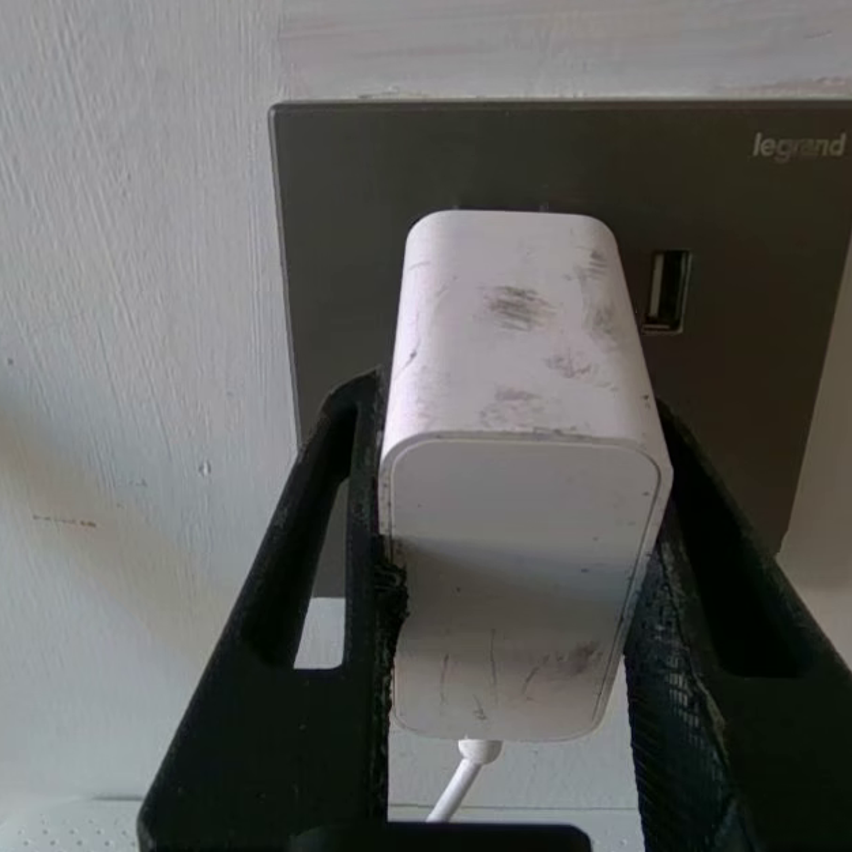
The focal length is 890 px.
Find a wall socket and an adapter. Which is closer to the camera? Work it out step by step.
Wall socket: at (743, 215), depth ≈ 12.7 cm
Adapter: at (519, 487), depth ≈ 8.9 cm
Compare the depths: 8.9 < 12.7
Closer: adapter
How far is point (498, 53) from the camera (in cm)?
12.6
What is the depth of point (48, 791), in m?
0.202
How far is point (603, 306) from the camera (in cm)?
10.3
